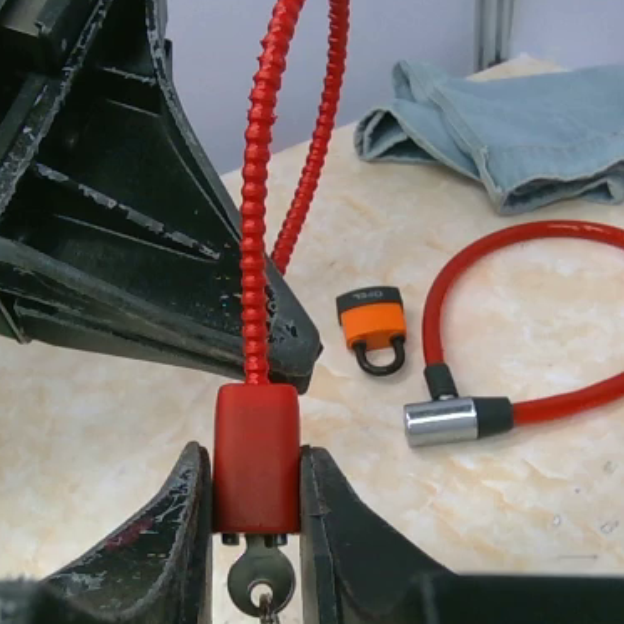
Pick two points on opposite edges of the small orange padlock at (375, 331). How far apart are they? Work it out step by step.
Physical size: about 4.0 cm
Opposite edges: (345, 336), (404, 327)
Size in pixels = sqrt((404 - 345)^2 + (336 - 327)^2) = 60 px
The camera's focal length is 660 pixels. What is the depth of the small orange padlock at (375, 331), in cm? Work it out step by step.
Depth = focal length * physical size / size in pixels = 660 * 4.0 / 60 = 44.0 cm
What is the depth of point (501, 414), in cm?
37.0
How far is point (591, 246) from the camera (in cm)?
49.2
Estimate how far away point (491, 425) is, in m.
0.370
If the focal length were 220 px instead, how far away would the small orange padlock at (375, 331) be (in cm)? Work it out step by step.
Depth = focal length * physical size / size in pixels = 220 * 4.0 / 60 = 14.7 cm
